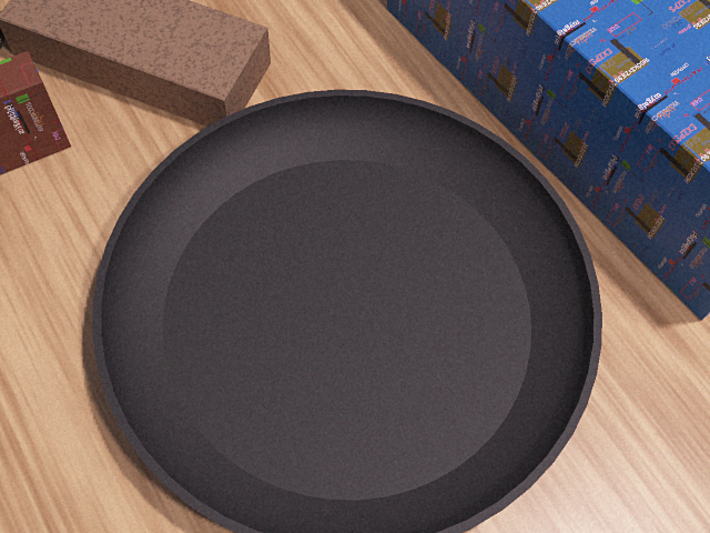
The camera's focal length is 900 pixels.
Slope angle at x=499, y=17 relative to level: 90 degrees
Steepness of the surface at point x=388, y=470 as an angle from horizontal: 0 degrees
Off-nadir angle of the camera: 27 degrees
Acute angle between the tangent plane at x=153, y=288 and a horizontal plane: 27 degrees
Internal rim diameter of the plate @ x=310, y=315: 23 cm
